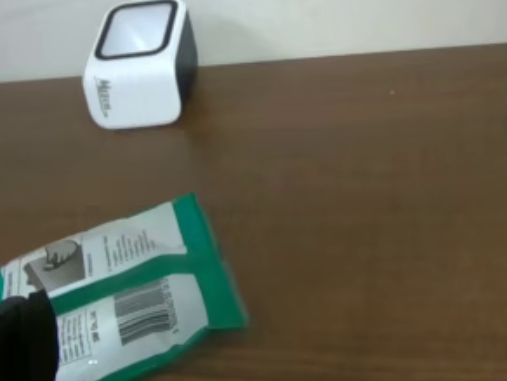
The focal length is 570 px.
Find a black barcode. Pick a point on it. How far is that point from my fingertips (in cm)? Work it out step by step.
Where the fingertips would meet: pixel (316, 334), depth ≈ 9.5 cm
Black barcode: pixel (143, 314), depth ≈ 30.9 cm
Forward = object depth - fingertip depth = 30.9 - 9.5 = 21.4 cm
Right of the fingertips ≈ -9.6 cm
Down from the fingertips ≈ 6.8 cm
Straight-line distance = √(forward² + right² + down²) = √(21.4² + (-9.6)² + 6.8²) = 24.4 cm
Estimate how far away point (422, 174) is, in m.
0.416
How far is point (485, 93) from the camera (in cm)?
50.9
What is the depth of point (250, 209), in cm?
40.5
